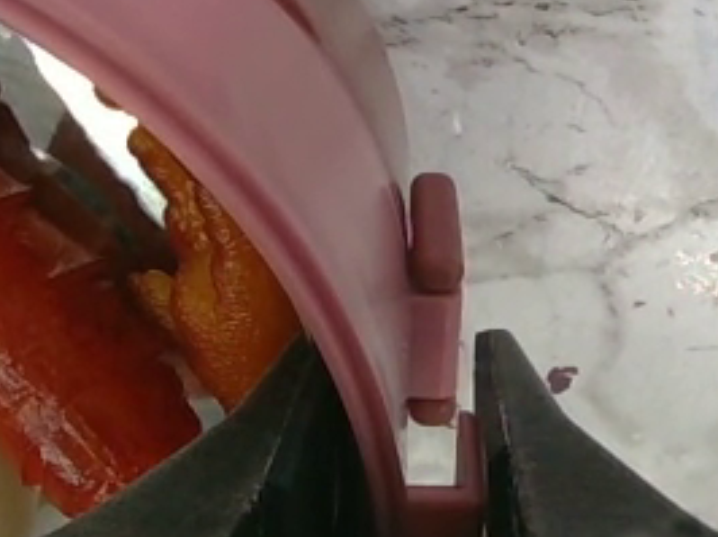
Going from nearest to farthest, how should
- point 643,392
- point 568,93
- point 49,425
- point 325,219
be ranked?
point 325,219 < point 49,425 < point 568,93 < point 643,392

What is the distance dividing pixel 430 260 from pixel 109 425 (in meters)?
0.050

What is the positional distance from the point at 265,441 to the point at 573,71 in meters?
0.177

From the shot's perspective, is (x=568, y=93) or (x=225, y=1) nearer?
(x=225, y=1)

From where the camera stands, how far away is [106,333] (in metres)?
0.154

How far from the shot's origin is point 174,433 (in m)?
0.157

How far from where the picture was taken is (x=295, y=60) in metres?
0.136

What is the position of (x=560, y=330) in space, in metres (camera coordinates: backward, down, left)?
(-0.285, 0.017, -0.055)

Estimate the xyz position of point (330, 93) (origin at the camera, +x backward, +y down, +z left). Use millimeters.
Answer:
(-143, -24, 4)

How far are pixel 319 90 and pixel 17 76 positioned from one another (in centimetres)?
4.4

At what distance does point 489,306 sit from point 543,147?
0.152 ft

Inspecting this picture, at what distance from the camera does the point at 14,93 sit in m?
0.150

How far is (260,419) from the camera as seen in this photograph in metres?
0.110

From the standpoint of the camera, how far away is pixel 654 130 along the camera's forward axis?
0.857 ft

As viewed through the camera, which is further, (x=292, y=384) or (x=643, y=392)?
(x=643, y=392)

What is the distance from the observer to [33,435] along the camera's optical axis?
0.496ft

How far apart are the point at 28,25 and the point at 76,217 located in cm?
6.4

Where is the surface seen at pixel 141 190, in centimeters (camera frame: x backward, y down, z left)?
(-15.4, -1.1, 3.1)

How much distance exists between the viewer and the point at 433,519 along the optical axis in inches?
4.53

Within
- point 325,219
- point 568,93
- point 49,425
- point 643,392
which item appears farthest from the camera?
point 643,392

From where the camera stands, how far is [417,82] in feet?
0.855

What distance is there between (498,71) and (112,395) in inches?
5.60
